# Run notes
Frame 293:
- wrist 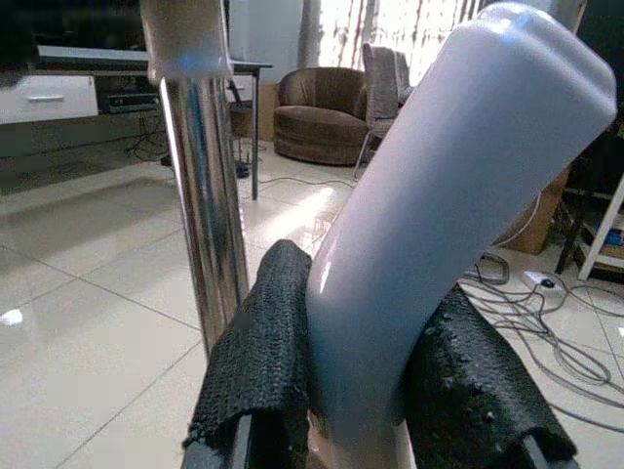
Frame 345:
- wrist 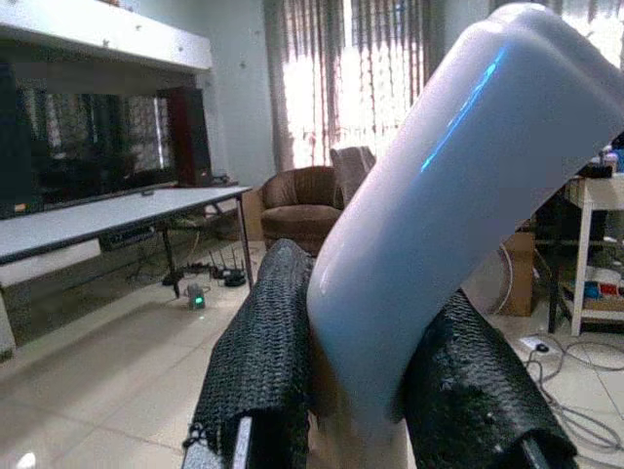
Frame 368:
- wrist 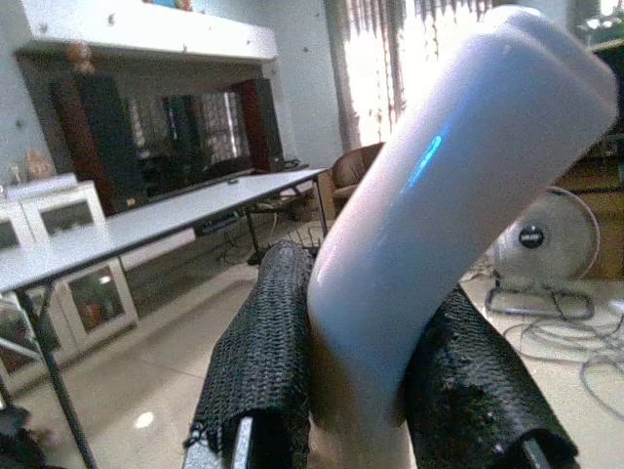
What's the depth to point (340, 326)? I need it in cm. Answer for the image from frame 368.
6.8
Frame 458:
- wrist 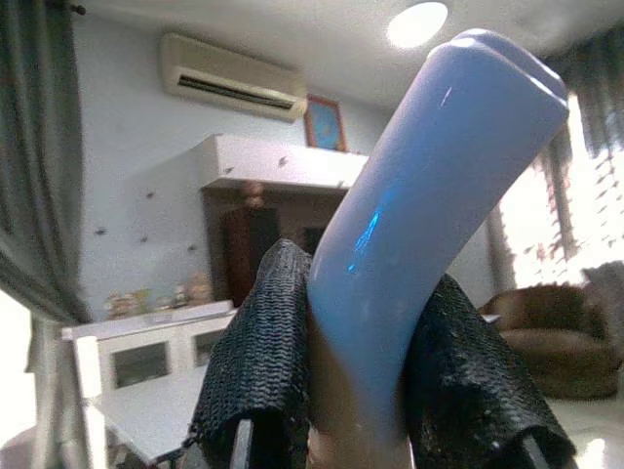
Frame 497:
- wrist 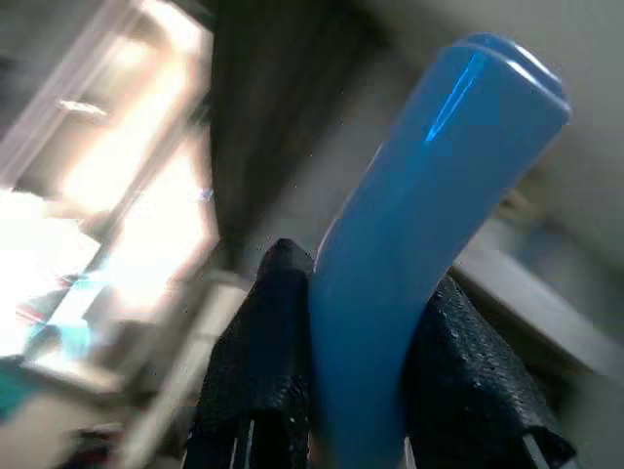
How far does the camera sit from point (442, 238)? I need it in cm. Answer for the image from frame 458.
6.8
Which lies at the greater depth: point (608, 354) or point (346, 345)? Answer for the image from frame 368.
point (608, 354)
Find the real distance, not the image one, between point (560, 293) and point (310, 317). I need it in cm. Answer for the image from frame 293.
156.7
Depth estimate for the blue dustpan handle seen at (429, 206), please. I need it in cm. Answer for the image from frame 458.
6.7
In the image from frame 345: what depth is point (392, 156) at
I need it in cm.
6.9
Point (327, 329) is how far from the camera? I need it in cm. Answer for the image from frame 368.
6.9
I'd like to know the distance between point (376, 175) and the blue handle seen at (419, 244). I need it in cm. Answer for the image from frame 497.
1.4
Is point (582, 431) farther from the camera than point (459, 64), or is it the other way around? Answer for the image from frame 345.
point (582, 431)
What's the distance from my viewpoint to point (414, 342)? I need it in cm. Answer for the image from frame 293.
6.6
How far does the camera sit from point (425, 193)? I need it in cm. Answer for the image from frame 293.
6.0
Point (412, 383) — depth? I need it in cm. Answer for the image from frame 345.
6.5
